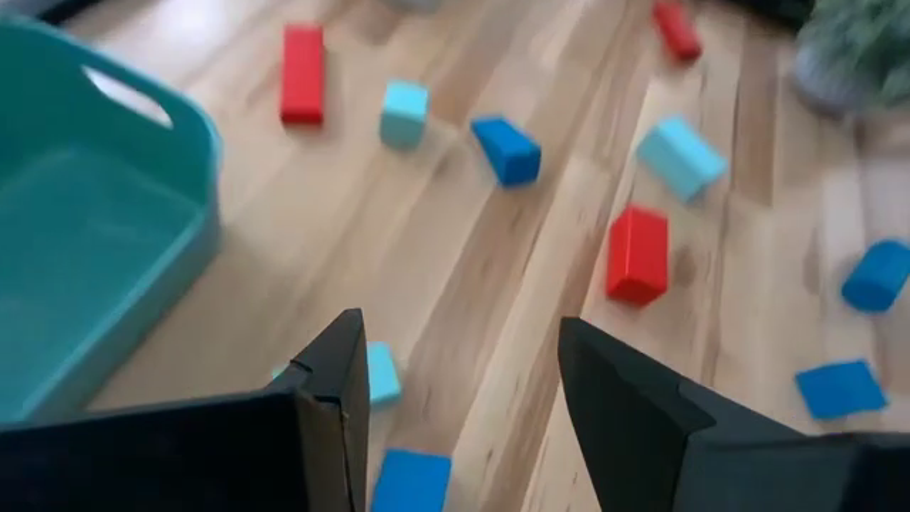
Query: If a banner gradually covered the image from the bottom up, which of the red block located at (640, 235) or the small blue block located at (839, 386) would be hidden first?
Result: The small blue block.
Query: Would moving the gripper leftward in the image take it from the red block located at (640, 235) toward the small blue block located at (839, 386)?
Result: No.
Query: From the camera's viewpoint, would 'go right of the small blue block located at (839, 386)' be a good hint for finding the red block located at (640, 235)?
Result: No.
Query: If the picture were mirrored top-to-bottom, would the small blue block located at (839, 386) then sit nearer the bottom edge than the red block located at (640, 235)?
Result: No.
